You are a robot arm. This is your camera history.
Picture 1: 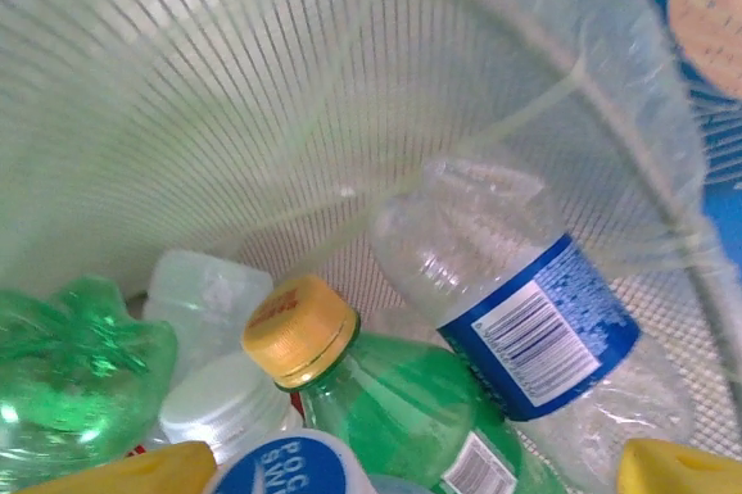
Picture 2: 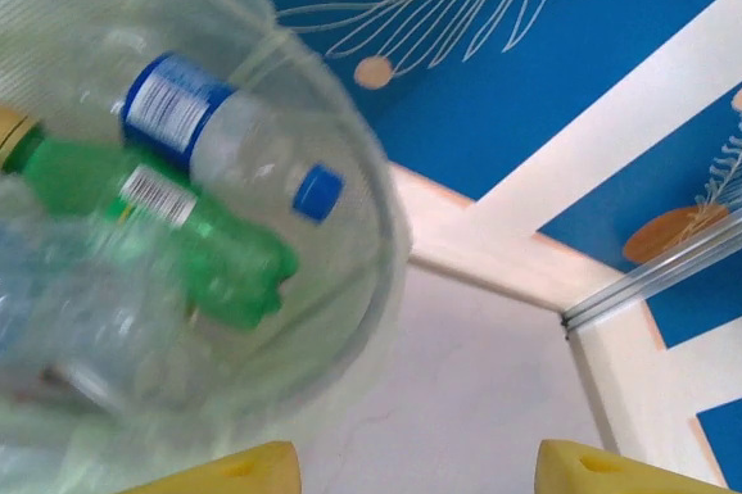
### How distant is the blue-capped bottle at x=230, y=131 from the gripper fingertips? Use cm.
21.8

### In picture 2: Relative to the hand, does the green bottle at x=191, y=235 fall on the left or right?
left

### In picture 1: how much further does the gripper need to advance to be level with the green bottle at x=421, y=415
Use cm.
5.0

